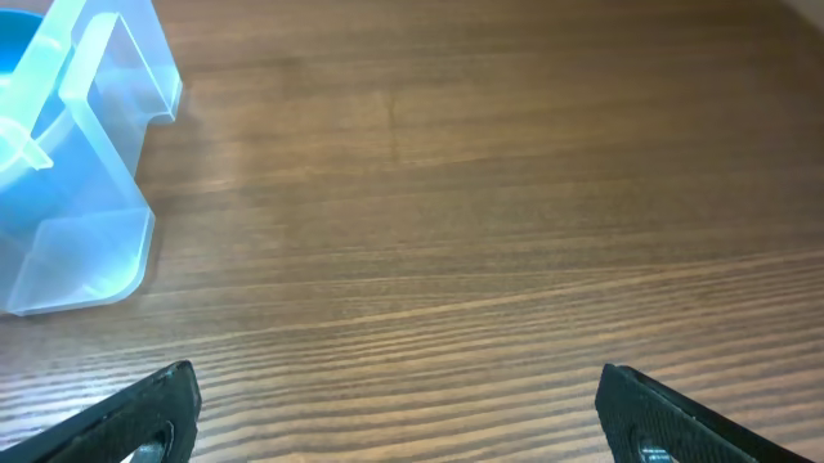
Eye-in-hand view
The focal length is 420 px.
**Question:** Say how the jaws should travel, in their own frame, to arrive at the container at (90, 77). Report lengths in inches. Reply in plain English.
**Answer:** In the end effector's own frame, reaching the container takes a move of 7.1 in to the left, 2.1 in up and 6.9 in forward.

